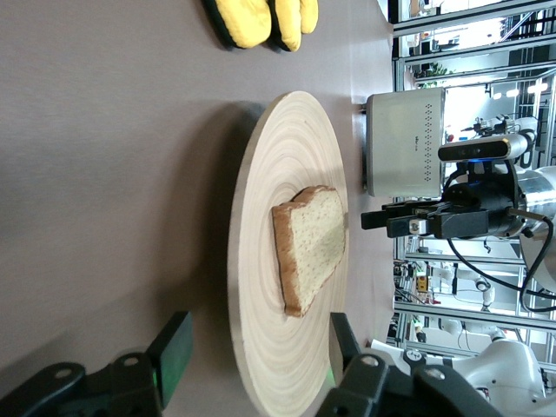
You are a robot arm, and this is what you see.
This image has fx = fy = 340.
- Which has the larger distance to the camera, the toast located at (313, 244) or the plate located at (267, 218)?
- Of the toast located at (313, 244) and the plate located at (267, 218), the one sitting further away is the toast.
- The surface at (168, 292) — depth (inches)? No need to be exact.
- Measured from the camera, the surface at (168, 292) is 8 inches away.
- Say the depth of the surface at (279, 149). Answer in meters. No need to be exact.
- The camera sees the surface at (279, 149) at a depth of 0.31 meters.
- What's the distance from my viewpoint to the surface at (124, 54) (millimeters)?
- From the viewpoint of this photo, the surface at (124, 54) is 180 millimeters away.
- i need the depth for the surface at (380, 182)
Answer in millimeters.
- In this image, the depth of the surface at (380, 182) is roughly 812 millimeters.
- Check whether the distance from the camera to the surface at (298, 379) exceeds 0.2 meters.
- Yes
